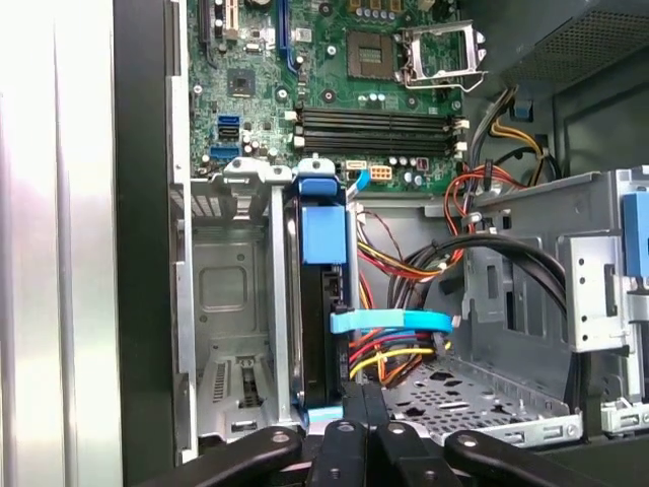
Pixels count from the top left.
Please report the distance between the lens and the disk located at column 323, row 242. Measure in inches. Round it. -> 7 in
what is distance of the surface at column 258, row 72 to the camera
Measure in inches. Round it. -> 13 in
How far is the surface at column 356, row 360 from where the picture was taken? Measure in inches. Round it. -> 8 in
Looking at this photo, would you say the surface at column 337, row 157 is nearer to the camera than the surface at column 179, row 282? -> no
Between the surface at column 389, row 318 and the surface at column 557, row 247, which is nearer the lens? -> the surface at column 389, row 318
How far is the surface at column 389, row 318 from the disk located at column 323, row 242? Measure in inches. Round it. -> 2 in
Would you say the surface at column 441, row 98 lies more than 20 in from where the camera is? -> no
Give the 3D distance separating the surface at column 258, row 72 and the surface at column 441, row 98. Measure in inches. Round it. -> 7 in
